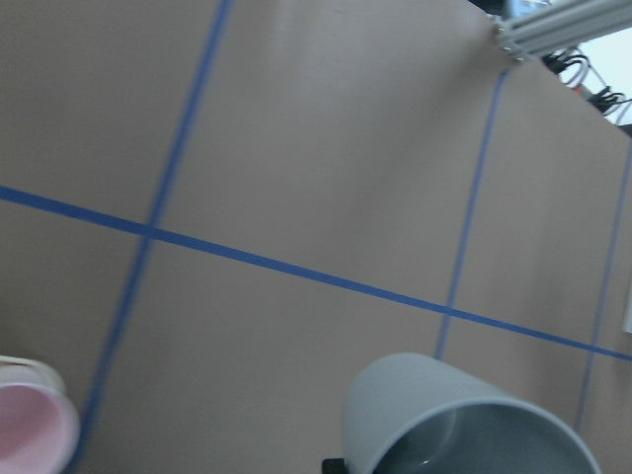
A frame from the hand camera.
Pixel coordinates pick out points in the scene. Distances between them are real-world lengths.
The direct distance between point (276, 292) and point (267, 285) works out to 14 mm.
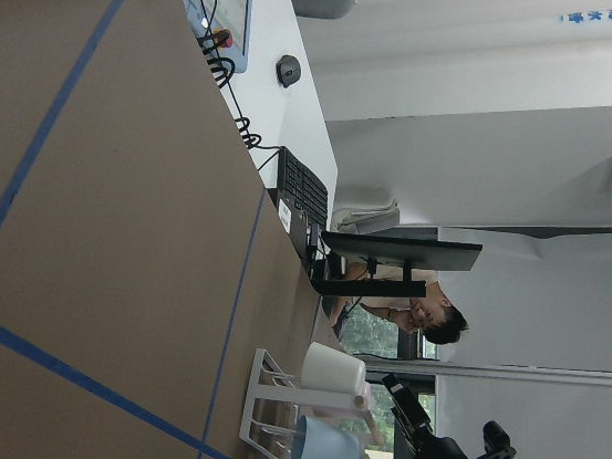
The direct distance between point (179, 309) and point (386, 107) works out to 2148 mm.
